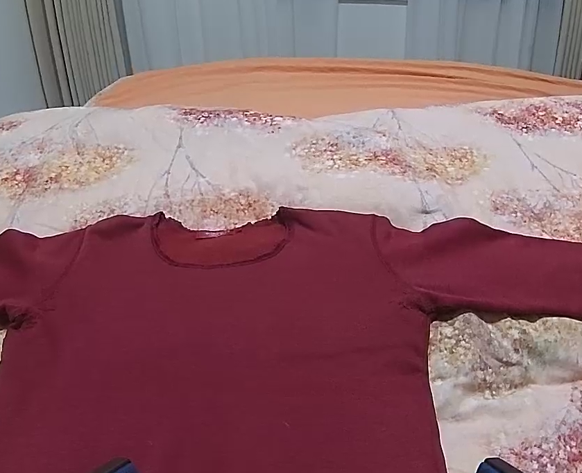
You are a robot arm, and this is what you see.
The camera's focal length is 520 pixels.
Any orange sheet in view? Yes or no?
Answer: yes
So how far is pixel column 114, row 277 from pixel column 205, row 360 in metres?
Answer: 0.17m
